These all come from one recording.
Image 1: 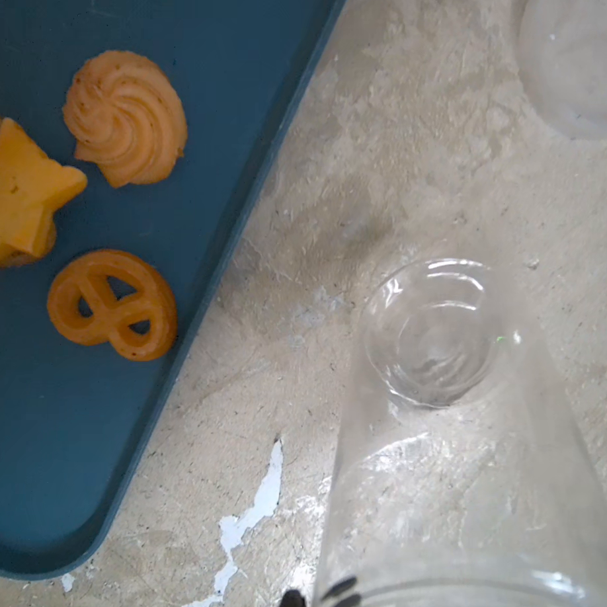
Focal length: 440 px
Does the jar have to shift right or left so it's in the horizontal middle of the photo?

left

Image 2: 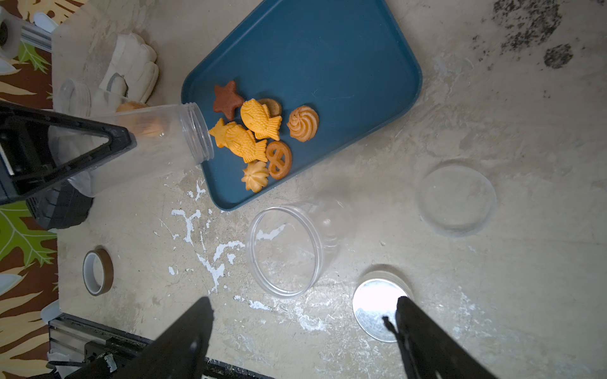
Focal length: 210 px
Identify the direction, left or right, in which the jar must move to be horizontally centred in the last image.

right

